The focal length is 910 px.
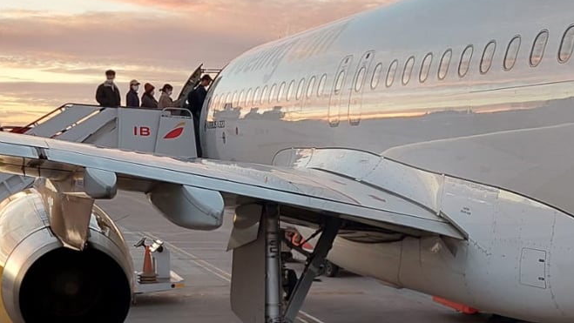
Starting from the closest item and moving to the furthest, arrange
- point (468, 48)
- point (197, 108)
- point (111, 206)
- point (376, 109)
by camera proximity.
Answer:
point (468, 48) < point (376, 109) < point (197, 108) < point (111, 206)

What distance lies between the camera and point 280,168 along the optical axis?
9580mm

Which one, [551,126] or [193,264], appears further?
[193,264]

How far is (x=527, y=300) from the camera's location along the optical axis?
20.2 ft

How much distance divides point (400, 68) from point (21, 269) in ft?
12.5

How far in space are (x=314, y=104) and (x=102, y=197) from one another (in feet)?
15.9

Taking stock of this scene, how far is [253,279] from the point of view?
7.08 m

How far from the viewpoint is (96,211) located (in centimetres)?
860

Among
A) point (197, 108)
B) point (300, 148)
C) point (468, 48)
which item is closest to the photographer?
point (468, 48)

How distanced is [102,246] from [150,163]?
2091 millimetres

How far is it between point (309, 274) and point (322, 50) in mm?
3982

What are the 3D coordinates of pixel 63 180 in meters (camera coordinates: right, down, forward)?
(-1.56, 0.14, 6.38)

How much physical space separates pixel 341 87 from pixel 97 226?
2.92 meters

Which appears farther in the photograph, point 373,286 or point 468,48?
point 373,286

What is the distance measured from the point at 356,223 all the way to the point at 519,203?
1.60 metres

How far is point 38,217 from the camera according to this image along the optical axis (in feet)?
27.7

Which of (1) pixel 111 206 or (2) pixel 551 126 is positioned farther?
(1) pixel 111 206

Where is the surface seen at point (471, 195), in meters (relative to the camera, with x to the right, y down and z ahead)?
(1.38, 0.25, 6.77)

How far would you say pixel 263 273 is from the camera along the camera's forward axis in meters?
6.97

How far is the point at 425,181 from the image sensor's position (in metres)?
7.39

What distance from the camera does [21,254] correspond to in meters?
7.90

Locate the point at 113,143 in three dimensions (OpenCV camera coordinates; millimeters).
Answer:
(-2684, -278, 14167)

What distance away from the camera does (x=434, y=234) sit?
6945 mm
